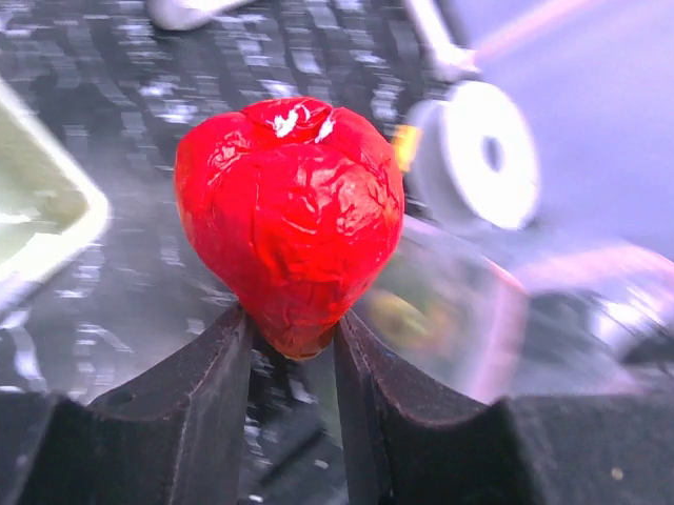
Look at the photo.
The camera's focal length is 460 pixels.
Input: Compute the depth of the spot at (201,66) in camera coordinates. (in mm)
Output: 428mm
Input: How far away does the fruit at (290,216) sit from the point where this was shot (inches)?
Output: 3.8in
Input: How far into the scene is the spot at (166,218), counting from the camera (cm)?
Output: 38.7cm
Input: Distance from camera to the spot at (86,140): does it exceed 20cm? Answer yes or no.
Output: yes
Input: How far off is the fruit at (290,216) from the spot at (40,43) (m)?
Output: 0.366m
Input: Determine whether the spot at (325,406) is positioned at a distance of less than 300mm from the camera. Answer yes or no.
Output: no
